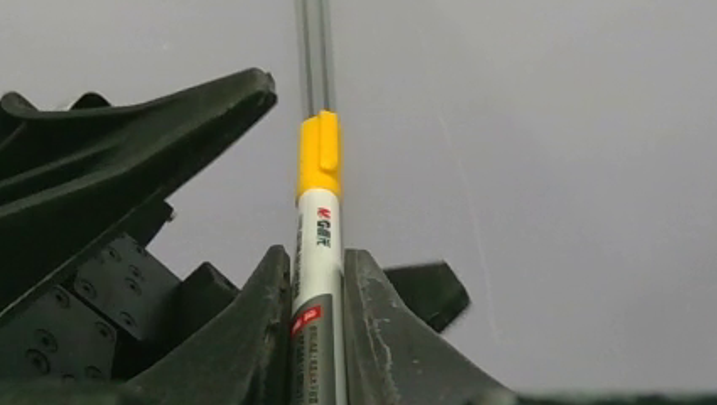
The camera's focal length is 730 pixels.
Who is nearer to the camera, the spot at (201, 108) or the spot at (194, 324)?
The spot at (201, 108).
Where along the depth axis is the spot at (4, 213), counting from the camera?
14.7 cm.
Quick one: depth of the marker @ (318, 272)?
14.4 cm.
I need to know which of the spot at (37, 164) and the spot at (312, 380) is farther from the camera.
The spot at (37, 164).
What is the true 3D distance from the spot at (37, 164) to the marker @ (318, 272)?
7.9 cm.
